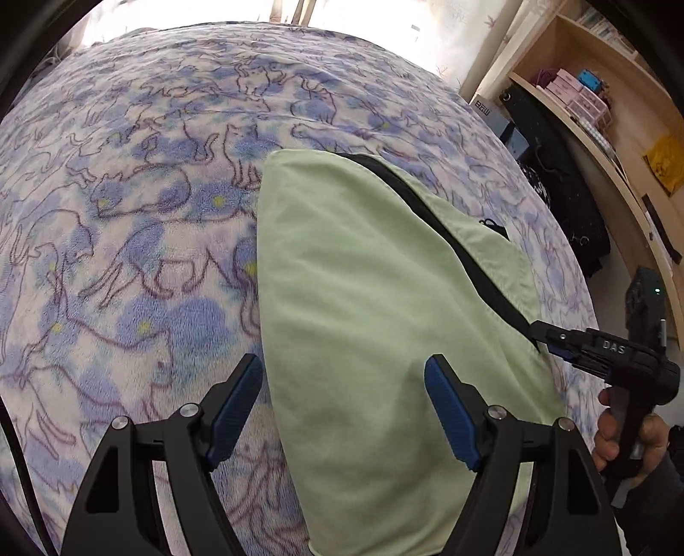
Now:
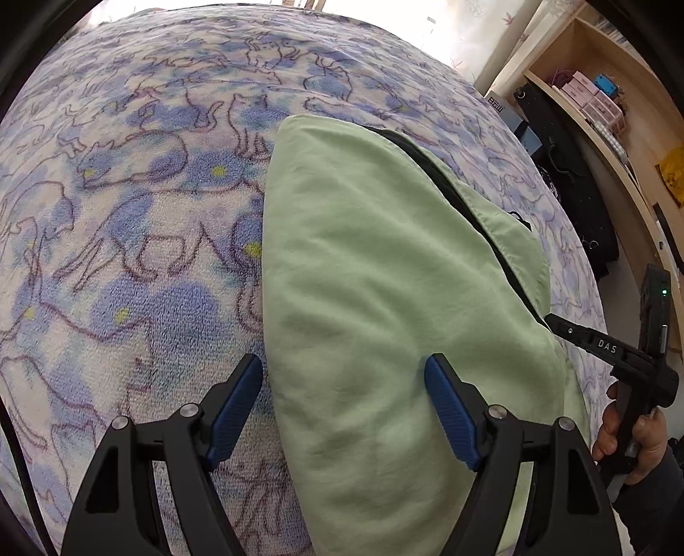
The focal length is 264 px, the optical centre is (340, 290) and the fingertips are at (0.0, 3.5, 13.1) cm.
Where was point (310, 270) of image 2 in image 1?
[293, 285]
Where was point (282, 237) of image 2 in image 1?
[269, 259]
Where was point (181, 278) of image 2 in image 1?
[194, 295]
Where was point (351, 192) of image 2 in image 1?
[323, 217]
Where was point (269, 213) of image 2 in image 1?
[260, 239]
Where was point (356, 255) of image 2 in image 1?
[330, 271]
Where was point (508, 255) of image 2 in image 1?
[484, 261]
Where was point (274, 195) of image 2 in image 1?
[262, 224]
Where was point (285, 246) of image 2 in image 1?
[272, 267]
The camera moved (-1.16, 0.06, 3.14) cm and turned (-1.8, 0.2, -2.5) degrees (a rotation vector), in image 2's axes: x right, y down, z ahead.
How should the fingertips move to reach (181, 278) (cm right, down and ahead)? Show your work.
Same point in image 1: (194, 295)
Lens distortion: noticeable, but triangulation still works here
Without the rotation = (194, 295) rotated by (1.8, -0.2, 2.5) degrees = (193, 280)
Shift in x = 193 - 181 = 12 px
Pixels from centre = 193 - 340 = -147 px
Depth = (focal length * move right - pixels from centre * move ahead) / shift = (264 * (-1.16) - (-147) * 3.14) / 12 = (-306.24 - (-461.58)) / 12 = 155.34 / 12 = 12.9 cm
Right of the camera ~ -8.9 cm
Down from the camera ~ -0.6 cm
From the fingertips = (right, down, depth) - fingertips = (-8.9, -0.6, 12.9) - (0.0, 3.5, 13.1) = (-8.9, -4.1, -0.2) cm
Between the fingers? no
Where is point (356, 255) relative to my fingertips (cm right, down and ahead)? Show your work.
Same point in image 1: (330, 271)
Lens distortion: small
Without the rotation = (330, 271) rotated by (1.8, -0.2, 2.5) degrees = (330, 262)
Shift in x = 330 - 356 = -26 px
Pixels from centre = 330 - 340 = -10 px
Depth = (focal length * move right - pixels from centre * move ahead) / shift = (264 * (-1.16) - (-10) * 3.14) / (-26) = (-306.24 - (-31.4)) / (-26) = -274.84 / (-26) = 10.6 cm
Right of the camera = (x - centre x) * depth / focal length = (356 - 340) * 10.6 / 264 = 0.6 cm
Down from the camera = (y - centre y) * depth / focal length = (255 - 290) * 10.6 / 264 = -1.4 cm
From the fingertips = (right, down, depth) - fingertips = (0.6, -1.4, 10.6) - (0.0, 3.5, 13.1) = (0.6, -4.9, -2.5) cm
Between the fingers? no
